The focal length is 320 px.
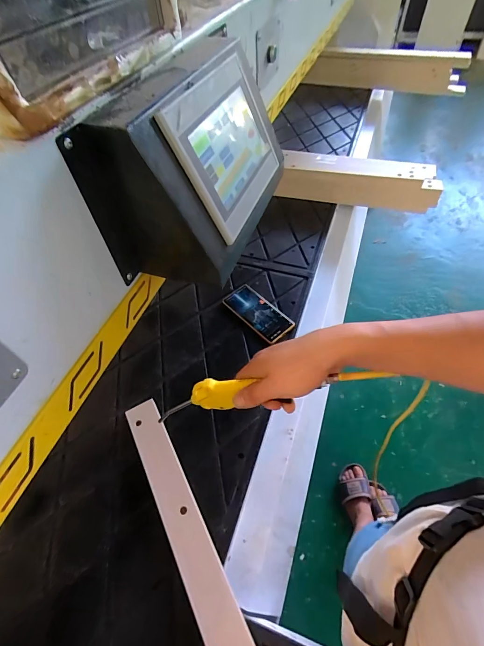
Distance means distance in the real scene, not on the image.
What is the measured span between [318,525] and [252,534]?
2.844 ft

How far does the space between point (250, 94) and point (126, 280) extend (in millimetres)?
293

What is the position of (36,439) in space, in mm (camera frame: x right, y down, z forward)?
(-209, 118, 326)

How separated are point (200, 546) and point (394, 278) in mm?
1788

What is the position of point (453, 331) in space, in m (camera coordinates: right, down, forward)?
(0.204, 0.008, 0.309)

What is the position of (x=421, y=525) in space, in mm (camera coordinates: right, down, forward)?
(196, 221, 350)

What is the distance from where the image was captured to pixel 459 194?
233.4 centimetres

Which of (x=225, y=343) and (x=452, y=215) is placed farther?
(x=452, y=215)

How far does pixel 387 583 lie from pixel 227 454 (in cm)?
28.7

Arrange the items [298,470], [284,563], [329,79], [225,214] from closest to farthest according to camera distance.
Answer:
[225,214] < [284,563] < [298,470] < [329,79]

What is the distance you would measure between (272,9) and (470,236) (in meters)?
2.059

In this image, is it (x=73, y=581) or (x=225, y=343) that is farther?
(x=225, y=343)

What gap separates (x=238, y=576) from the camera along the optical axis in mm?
470

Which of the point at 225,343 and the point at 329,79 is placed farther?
the point at 329,79

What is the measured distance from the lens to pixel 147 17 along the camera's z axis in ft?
1.127

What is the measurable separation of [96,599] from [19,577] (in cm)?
12.2

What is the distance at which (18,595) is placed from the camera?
1.472 ft

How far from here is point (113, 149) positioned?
289 millimetres

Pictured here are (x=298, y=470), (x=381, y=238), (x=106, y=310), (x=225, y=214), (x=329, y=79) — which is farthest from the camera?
(x=381, y=238)

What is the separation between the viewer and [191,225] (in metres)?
0.339

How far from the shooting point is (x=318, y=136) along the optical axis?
123.2cm

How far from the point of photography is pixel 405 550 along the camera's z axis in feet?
1.118

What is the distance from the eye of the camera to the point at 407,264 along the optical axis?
195.0 centimetres
